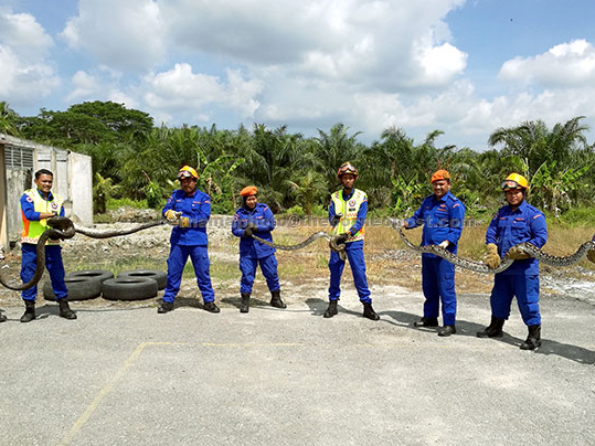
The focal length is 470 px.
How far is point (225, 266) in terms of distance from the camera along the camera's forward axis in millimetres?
10010

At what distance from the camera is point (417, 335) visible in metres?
5.37

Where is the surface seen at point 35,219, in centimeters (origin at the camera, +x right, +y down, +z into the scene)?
(-312, -5, 574)

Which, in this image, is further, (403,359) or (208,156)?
(208,156)

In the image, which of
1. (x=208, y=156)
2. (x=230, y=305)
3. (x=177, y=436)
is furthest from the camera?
(x=208, y=156)

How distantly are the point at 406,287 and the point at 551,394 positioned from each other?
4348 millimetres

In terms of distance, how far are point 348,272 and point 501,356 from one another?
4.98 metres

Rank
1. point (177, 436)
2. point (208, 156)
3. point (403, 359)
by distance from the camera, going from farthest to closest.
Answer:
point (208, 156) > point (403, 359) > point (177, 436)

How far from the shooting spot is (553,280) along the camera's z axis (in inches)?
346

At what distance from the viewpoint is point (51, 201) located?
19.7ft

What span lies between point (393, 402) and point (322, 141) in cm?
2354

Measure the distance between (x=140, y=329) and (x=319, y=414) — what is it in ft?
9.55

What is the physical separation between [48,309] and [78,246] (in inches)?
278

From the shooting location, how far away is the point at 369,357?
4646 millimetres

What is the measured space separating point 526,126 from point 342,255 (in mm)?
17033

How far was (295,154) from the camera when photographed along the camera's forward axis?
26.0 m

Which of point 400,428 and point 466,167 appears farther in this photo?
point 466,167

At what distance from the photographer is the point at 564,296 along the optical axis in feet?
24.6

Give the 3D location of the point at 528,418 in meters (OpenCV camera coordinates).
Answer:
(1.69, 1.43, 3.35)

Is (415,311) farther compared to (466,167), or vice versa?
(466,167)

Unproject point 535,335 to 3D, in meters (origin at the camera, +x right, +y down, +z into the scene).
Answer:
(2.51, 1.18, 4.83)

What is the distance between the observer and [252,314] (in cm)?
632

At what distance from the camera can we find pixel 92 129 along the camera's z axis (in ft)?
139
